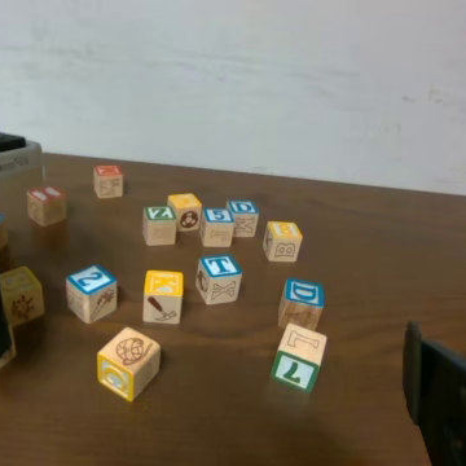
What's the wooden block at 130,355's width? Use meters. ~0.04 m
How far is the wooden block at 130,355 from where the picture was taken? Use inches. ~11 in
